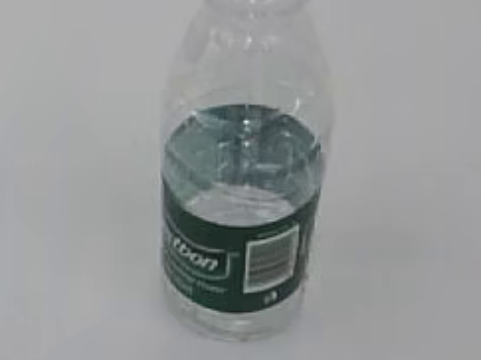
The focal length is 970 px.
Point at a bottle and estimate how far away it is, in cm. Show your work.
Location: (244, 139)
Edges: (161, 122), (331, 128)
Size in pixels = sqrt((331 - 161)**2 + (128 - 122)**2) = 170 px
Actual size ~ 5.7 cm
Depth = focal length * actual size / size in pixels = 970 * 5.7 / 170 = 32.5 cm
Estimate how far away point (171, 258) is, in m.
0.375
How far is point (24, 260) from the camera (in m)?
0.430
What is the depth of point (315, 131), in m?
0.321
